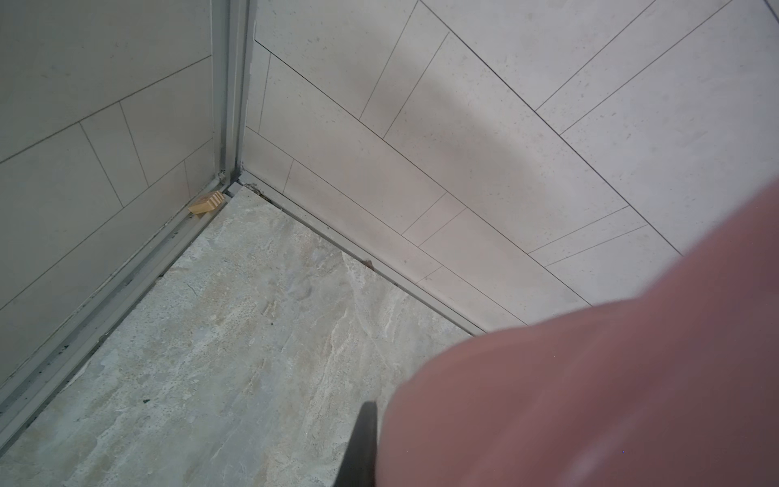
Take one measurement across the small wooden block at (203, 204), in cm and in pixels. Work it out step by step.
True size ~ 5.6 cm
Edge pixels: (190, 211), (223, 195)
Apparent size = sqrt((223 - 190)**2 + (211 - 195)**2) = 37 px
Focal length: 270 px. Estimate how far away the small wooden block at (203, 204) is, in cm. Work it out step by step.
Distance from the camera = focal length * true size / apparent size = 270 * 5.6 / 37 = 40.9 cm
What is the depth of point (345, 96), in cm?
33.1
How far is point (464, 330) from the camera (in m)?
0.56
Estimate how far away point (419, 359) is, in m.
0.48
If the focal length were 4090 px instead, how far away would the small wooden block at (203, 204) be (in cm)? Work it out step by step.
Distance from the camera = focal length * true size / apparent size = 4090 * 5.6 / 37 = 619.0 cm
